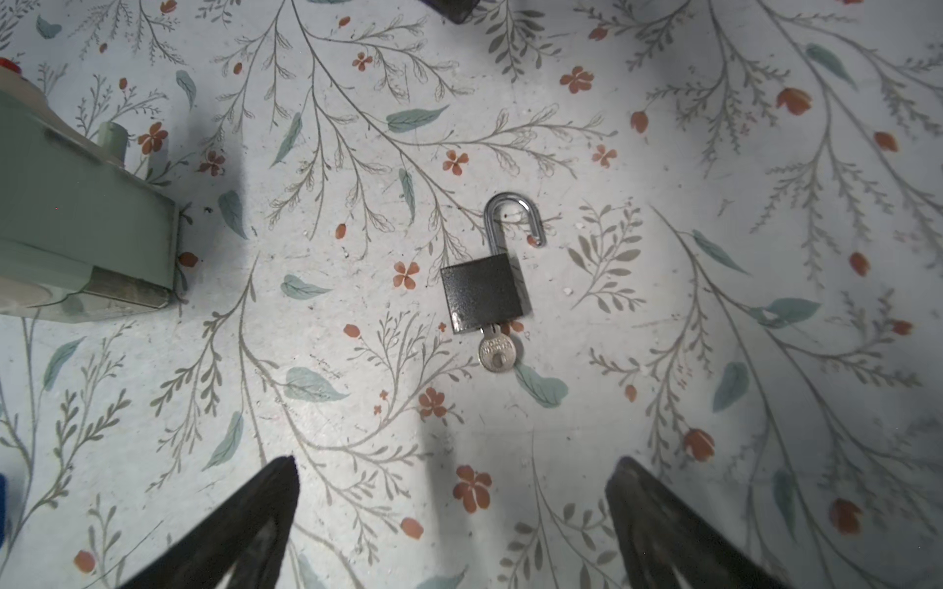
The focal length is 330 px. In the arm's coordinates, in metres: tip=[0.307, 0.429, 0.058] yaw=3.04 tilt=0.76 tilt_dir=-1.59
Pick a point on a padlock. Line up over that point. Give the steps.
Padlock: at (483, 299)
Where the gripper would land: (460, 447)
Offset right in the picture ≈ 0.010 m
Offset up in the picture ≈ 0.057 m
Picture right, in the arm's axes = (cos(yaw), sin(yaw)) = (cos(3.04), sin(3.04)) = (-0.995, 0.101)
Picture up, in the arm's axes = (-sin(yaw), cos(yaw)) = (-0.101, -0.995)
Move = offset right × picture right + offset up × picture up = 0.010 × (-0.995, 0.101) + 0.057 × (-0.101, -0.995) = (-0.016, -0.056) m
New position = tip + move = (0.307, 0.429) + (-0.016, -0.056) = (0.291, 0.373) m
Length of the move = √((-0.016)² + (-0.056)²) = 0.058 m
Already lined up (within 0.02 m)? 0.058 ≥ 0.02, so no
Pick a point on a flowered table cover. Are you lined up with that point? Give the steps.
Flowered table cover: at (715, 140)
Where the gripper would land: (460, 447)
Offset right in the picture ≈ 0.129 m
Offset up in the picture ≈ 0.133 m
Picture right, in the arm's axes = (cos(yaw), sin(yaw)) = (cos(3.04), sin(3.04)) = (-0.995, 0.101)
Picture up, in the arm's axes = (-sin(yaw), cos(yaw)) = (-0.101, -0.995)
Move = offset right × picture right + offset up × picture up = 0.129 × (-0.995, 0.101) + 0.133 × (-0.101, -0.995) = (-0.142, -0.119) m
New position = tip + move = (0.307, 0.429) + (-0.142, -0.119) = (0.165, 0.310) m
Length of the move = √((-0.142)² + (-0.119)²) = 0.185 m
Lined up (within 0.02 m)? 0.185 ≥ 0.02, so no
